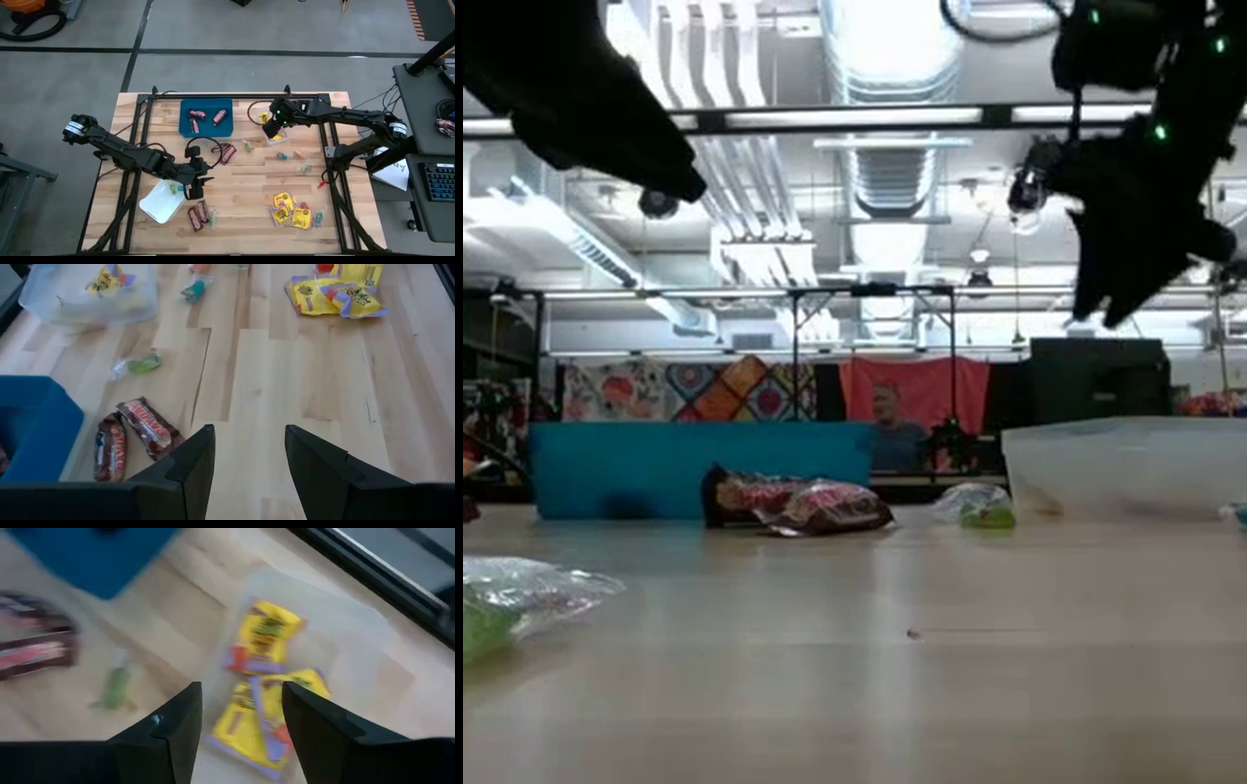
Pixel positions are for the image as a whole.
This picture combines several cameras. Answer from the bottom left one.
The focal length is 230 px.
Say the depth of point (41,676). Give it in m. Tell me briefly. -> The range from the camera to point (41,676) is 0.251 m.
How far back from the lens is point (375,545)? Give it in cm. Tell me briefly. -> The range from the camera to point (375,545) is 27.7 cm.
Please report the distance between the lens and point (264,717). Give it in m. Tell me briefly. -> The camera sees point (264,717) at a depth of 0.217 m.
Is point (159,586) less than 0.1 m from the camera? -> No
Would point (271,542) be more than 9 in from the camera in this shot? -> Yes
